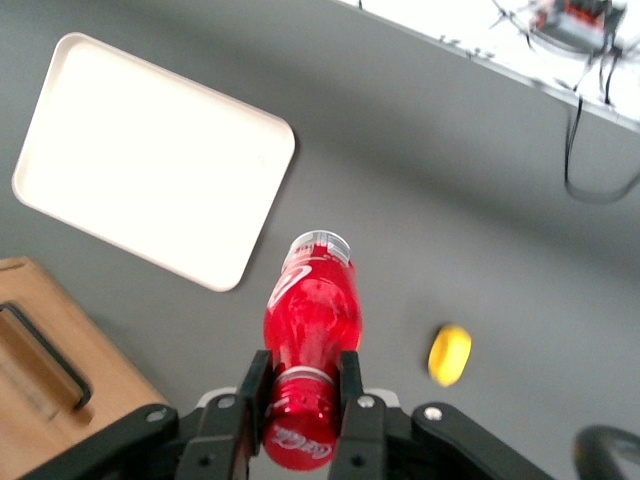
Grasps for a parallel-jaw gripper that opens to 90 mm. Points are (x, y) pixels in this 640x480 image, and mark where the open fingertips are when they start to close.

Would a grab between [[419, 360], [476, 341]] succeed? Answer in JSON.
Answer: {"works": true}

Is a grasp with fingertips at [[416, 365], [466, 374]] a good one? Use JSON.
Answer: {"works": true}

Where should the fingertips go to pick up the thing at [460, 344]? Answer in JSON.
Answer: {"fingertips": [[425, 348], [468, 361]]}

